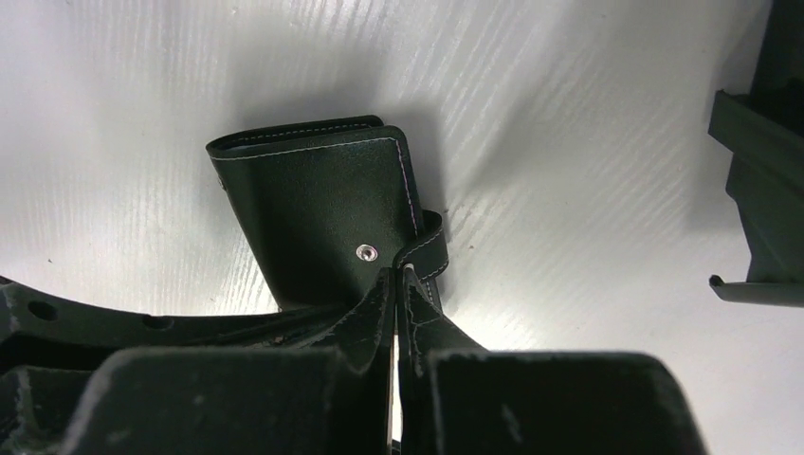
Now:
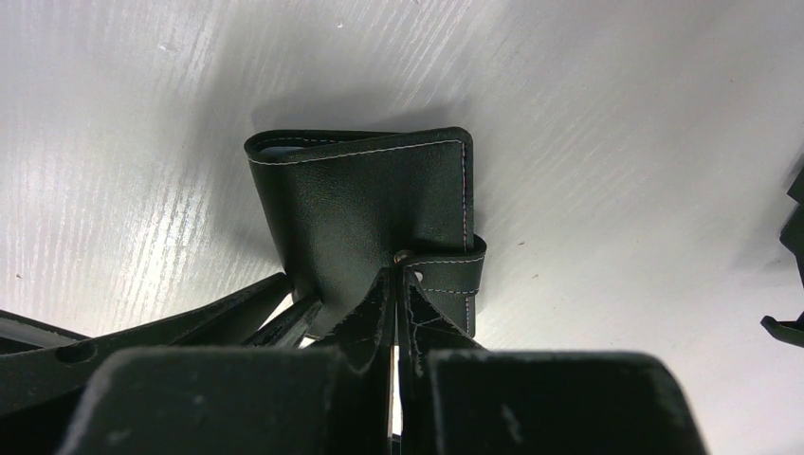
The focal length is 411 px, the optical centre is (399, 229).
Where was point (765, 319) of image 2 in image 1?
[712, 279]
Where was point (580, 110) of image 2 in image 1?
[466, 66]
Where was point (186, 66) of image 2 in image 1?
[137, 64]
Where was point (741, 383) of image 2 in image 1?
[755, 381]
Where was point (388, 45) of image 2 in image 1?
[283, 26]
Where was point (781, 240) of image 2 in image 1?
[728, 193]
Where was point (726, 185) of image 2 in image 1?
[644, 132]
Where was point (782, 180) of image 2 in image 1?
[706, 122]
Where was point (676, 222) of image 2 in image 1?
[604, 178]
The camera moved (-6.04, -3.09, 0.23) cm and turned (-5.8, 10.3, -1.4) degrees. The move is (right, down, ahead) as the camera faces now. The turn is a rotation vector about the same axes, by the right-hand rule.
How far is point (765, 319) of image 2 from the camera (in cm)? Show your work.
Match in image 1: (712, 279)
Lens distortion: small
With the camera's turn undone = (712, 279) rotated by (5.8, -10.3, 1.4) degrees = (606, 240)
Disparity in x = 606 − 765 = -159 px
Pixels from centre = 606 − 399 = 207 px
Depth = (focal length × move right − pixels from centre × move ahead) ÷ disparity = (411 × (-6.04) − 207 × 0.23) ÷ (-159) = (-2482.44 − 47.61) ÷ (-159) = -2530.05 ÷ (-159) = 15.9 cm
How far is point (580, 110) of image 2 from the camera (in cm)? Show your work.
Match in image 1: (466, 66)
Lens distortion: small
With the camera's turn undone = (466, 66) rotated by (5.8, -10.3, 1.4) degrees = (397, 19)
Disparity in x = 397 − 580 = -183 px
Pixels from centre = 397 − 399 = -2 px
Depth = (focal length × move right − pixels from centre × move ahead) ÷ disparity = (411 × (-6.04) − (-2) × 0.23) ÷ (-183) = (-2482.44 − (-0.46)) ÷ (-183) = -2481.98 ÷ (-183) = 13.6 cm
